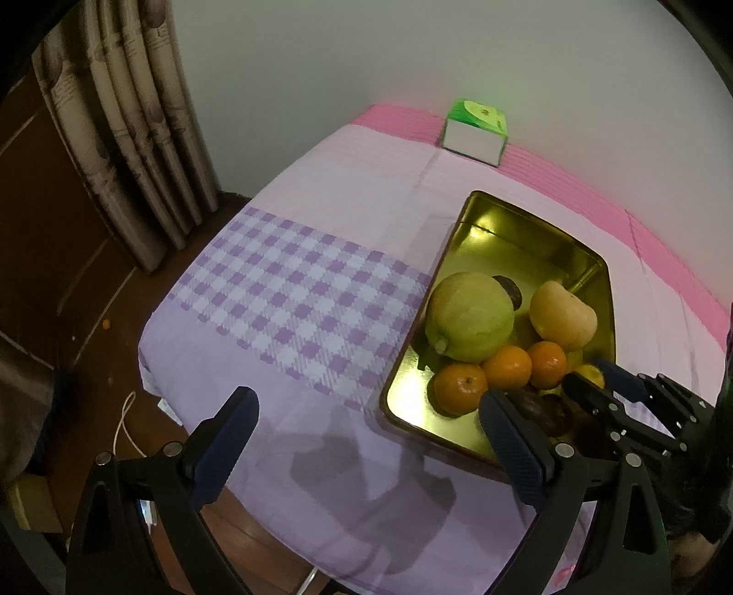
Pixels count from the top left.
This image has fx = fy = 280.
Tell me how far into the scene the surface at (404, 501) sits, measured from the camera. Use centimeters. 16.2
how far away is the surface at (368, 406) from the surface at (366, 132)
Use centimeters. 40.6
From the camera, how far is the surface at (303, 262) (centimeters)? 25.4
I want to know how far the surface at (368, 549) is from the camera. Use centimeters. 14.3
